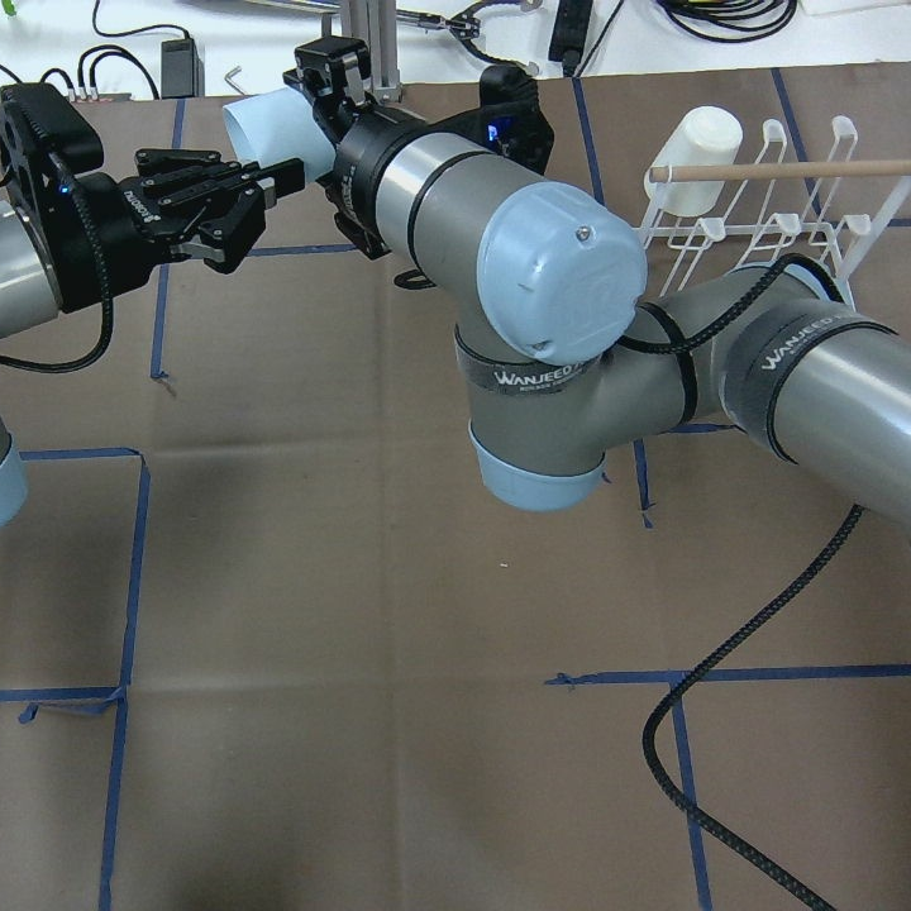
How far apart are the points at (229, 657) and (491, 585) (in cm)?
24.9
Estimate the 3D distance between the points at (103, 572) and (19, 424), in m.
0.195
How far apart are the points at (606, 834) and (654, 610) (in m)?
0.197
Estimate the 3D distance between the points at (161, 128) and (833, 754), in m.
0.976
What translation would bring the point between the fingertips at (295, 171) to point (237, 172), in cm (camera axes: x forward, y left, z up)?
-2.0, 3.7, -0.7
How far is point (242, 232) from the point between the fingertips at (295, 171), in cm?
8.4
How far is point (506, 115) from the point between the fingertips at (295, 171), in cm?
15.8
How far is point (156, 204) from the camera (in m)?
0.562
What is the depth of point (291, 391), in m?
0.911
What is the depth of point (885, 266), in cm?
93.9
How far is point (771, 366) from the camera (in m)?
0.440
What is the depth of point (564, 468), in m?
0.499
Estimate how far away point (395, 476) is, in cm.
86.8
